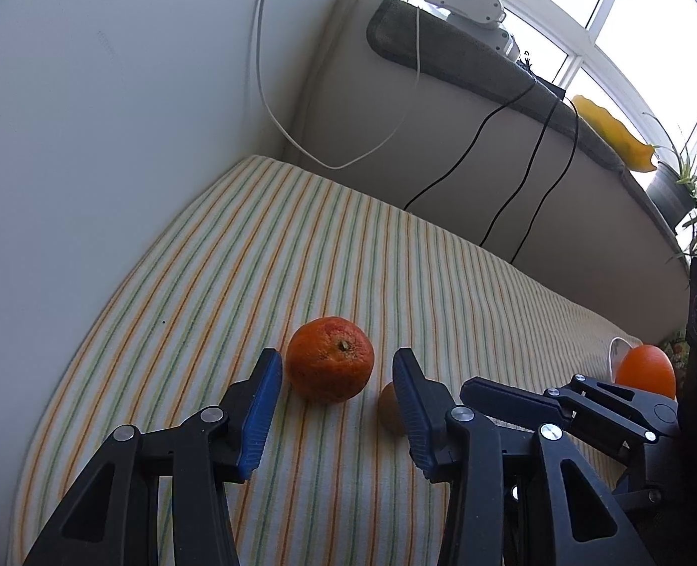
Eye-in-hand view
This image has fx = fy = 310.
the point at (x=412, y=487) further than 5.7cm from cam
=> yes
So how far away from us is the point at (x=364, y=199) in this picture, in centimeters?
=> about 25.5cm
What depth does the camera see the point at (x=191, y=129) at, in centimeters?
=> about 13.7cm
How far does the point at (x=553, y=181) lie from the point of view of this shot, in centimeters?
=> about 35.1cm
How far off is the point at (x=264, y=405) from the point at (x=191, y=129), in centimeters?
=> about 14.5cm
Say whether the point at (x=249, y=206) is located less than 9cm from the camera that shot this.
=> no
